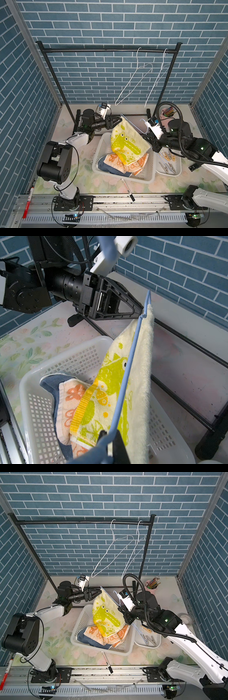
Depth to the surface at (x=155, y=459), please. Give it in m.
0.307
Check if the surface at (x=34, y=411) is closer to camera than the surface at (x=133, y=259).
Yes
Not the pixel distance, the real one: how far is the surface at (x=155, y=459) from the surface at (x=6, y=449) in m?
0.393
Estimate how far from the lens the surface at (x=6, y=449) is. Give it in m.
0.344
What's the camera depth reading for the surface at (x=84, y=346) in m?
0.380
